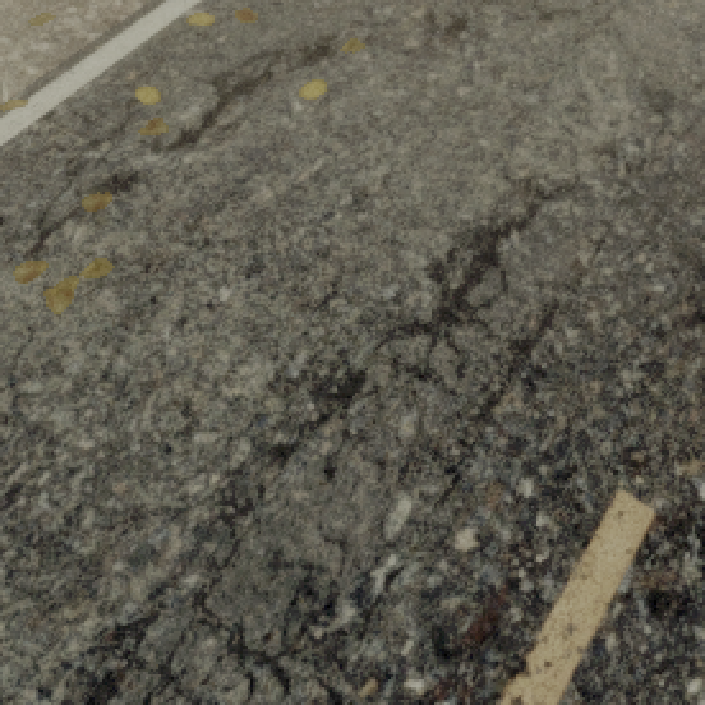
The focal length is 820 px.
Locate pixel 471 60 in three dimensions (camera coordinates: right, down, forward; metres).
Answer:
(0.68, -1.68, 4.48)

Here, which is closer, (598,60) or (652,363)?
(652,363)

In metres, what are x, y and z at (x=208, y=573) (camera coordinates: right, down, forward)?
(-0.49, 0.79, 3.39)

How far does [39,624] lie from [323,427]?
1.17 meters

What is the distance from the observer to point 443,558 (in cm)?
330

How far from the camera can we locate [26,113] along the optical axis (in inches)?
181

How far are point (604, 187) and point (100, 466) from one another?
102 inches

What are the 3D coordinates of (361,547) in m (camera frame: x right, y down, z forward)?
(0.07, 0.73, 3.36)

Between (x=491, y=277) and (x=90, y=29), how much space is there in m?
2.92

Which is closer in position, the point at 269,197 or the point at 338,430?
the point at 338,430

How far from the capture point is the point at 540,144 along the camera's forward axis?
4.16 meters

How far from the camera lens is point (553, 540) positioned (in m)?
3.28

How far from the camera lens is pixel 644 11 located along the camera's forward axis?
4.55 m

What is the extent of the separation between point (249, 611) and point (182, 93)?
2.71 metres

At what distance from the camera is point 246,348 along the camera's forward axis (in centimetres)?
380

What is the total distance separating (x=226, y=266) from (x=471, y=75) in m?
1.73

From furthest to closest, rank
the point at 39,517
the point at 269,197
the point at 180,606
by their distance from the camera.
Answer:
the point at 269,197
the point at 39,517
the point at 180,606

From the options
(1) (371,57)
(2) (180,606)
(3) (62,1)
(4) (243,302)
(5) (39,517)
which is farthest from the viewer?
(3) (62,1)

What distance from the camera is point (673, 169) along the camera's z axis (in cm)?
401

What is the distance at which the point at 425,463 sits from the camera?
11.4 ft

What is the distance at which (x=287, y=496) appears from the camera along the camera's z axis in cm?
348

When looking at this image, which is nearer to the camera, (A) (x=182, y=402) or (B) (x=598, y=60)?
(A) (x=182, y=402)

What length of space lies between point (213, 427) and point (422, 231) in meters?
1.30
